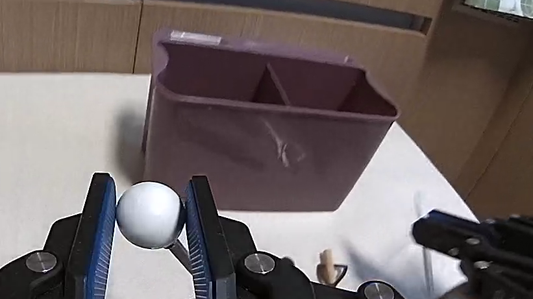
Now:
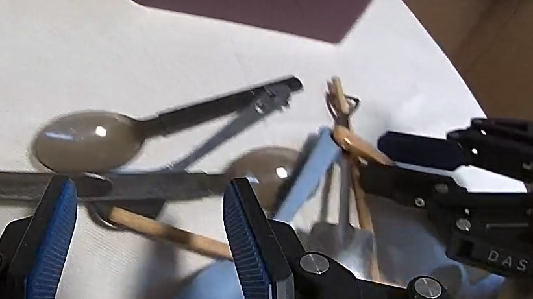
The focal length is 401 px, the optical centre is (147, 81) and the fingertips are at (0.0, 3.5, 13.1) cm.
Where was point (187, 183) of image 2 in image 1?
out of view
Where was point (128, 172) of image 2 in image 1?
out of view
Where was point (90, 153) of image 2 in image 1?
out of view
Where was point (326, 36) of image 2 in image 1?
[323, 206]
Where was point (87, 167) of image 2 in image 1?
out of view
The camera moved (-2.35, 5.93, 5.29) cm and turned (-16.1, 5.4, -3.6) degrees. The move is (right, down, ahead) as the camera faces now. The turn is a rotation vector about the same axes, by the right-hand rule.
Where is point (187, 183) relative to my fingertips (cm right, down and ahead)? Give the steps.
In image 1: out of view, so can't triangulate
Depth: about 16.9 cm
Right of the camera = (x - centre x) * depth / focal length = (187 - 147) * 16.9 / 401 = 1.7 cm
Down from the camera = (y - centre y) * depth / focal length = (183 - 81) * 16.9 / 401 = 4.3 cm
Offset = (right, down, depth) - fingertips = (1.7, 4.3, 16.9) - (0.0, 3.5, 13.1) = (1.7, 0.8, 3.8) cm
Between the fingers? no
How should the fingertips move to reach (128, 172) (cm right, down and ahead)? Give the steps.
In image 1: out of view, so can't triangulate
Depth: about 16.3 cm
Right of the camera = (x - centre x) * depth / focal length = (128 - 147) * 16.3 / 401 = -0.8 cm
Down from the camera = (y - centre y) * depth / focal length = (172 - 81) * 16.3 / 401 = 3.7 cm
Offset = (right, down, depth) - fingertips = (-0.8, 3.7, 16.3) - (0.0, 3.5, 13.1) = (-0.8, 0.2, 3.2) cm
Between the fingers? no
